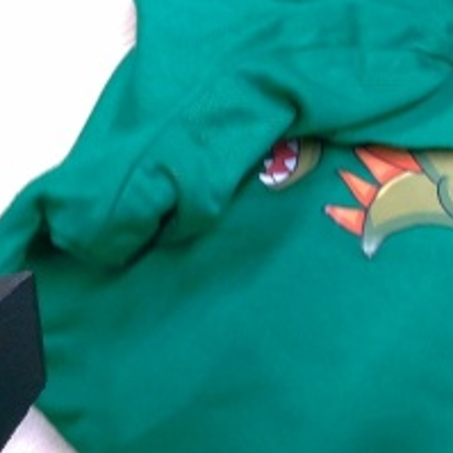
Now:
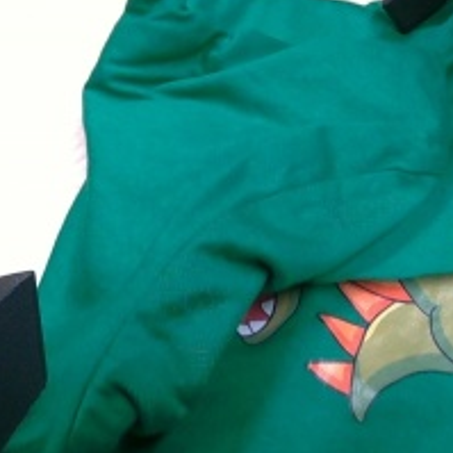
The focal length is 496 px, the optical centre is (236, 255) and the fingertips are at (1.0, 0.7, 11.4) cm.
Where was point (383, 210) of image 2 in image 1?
[402, 85]
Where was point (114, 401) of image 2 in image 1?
[158, 181]
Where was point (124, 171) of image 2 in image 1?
[171, 23]
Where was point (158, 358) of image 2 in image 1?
[197, 156]
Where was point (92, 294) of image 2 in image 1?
[136, 118]
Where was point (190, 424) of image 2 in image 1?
[217, 244]
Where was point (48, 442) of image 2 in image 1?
[99, 203]
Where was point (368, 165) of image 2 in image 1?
[391, 43]
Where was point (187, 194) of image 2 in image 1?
[228, 41]
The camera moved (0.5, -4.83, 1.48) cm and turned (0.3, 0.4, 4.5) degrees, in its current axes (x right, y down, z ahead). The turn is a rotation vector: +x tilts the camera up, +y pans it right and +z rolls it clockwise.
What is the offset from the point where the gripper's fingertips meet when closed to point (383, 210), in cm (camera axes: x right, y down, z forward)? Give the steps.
Same point in image 1: (402, 85)
Lens distortion: small
Without the rotation = (402, 85) rotated by (-0.3, -0.4, -4.5) degrees = (384, 76)
Shift in y = 76 - 210 = -134 px
Pixels from centre = 76 - 255 = -179 px
Depth = (focal length * move down - pixels from centre * move ahead) / shift = (496 * (-4.83) - (-179) * 1.48) / (-134) = (-2395.68 - (-264.92)) / (-134) = -2130.76 / (-134) = 15.9 cm
Right of the camera = (x - centre x) * depth / focal length = (383 - 236) * 15.9 / 496 = 4.7 cm
Down from the camera = (y - centre y) * depth / focal length = (210 - 255) * 15.9 / 496 = -1.4 cm
From the fingertips = (right, down, depth) - fingertips = (4.7, -1.4, 15.9) - (1.0, 0.7, 11.4) = (3.7, -2.1, 4.5) cm
If I closed now, would that point be between the fingertips? no
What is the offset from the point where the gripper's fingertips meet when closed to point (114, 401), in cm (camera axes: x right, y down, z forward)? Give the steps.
Same point in image 1: (158, 181)
Lens distortion: small
Without the rotation = (158, 181) rotated by (-0.3, -0.4, -4.5) degrees = (149, 190)
Shift in y = 190 - 401 = -211 px
Pixels from centre = 190 - 255 = -65 px
Depth = (focal length * move down - pixels from centre * move ahead) / shift = (496 * (-4.83) - (-65) * 1.48) / (-211) = (-2395.68 - (-96.2)) / (-211) = -2299.48 / (-211) = 10.9 cm
Right of the camera = (x - centre x) * depth / focal length = (114 - 236) * 10.9 / 496 = -2.7 cm
Down from the camera = (y - centre y) * depth / focal length = (401 - 255) * 10.9 / 496 = 3.2 cm
From the fingertips = (right, down, depth) - fingertips = (-2.7, 3.2, 10.9) - (1.0, 0.7, 11.4) = (-3.7, 2.5, -0.5) cm
If I closed now, would that point be between the fingertips? no
